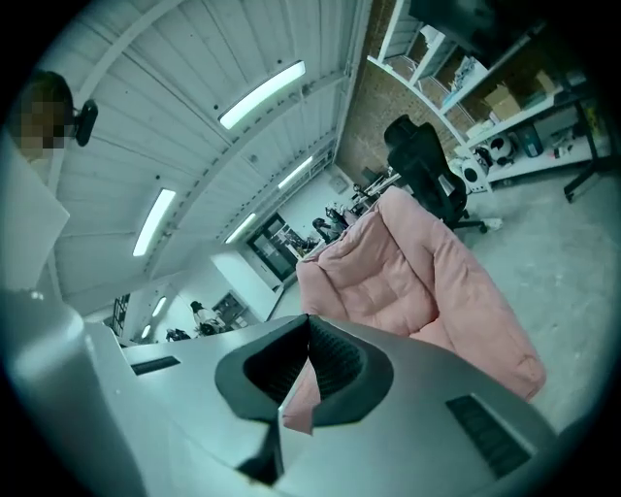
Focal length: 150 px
<question>Give me the range from the camera to the armchair at (407,272).
1) 0.3 m
2) 0.5 m</question>
<answer>2</answer>
<question>What distance is there between the point at (407,138) and the armchair at (407,272)?
1) 0.6 m
2) 0.9 m
3) 1.5 m</question>
<answer>2</answer>
<question>The point at (447,237) — depth?
1) 0.4 m
2) 0.3 m</question>
<answer>2</answer>
<question>0.34 m — is the point at (373,252) closer than that to the camera?
1) Yes
2) No</question>
<answer>2</answer>
